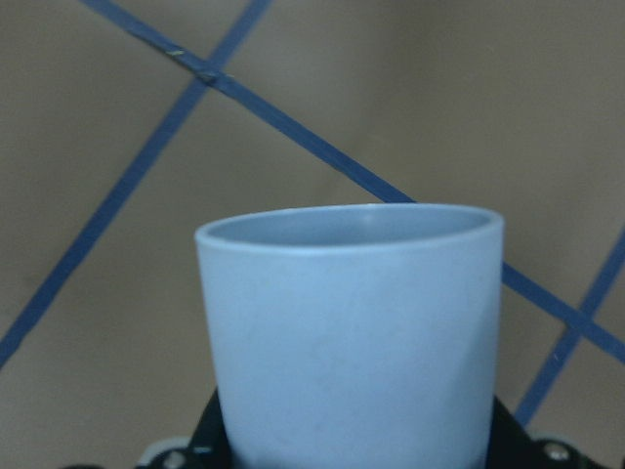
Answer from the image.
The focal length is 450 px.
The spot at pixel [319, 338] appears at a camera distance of 0.107 m.
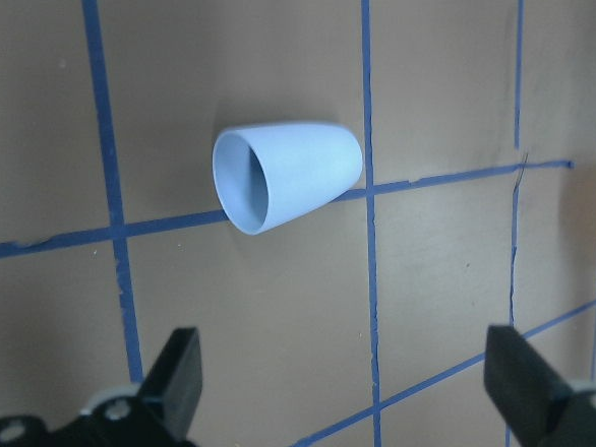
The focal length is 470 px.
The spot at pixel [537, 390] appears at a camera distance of 0.109 m.
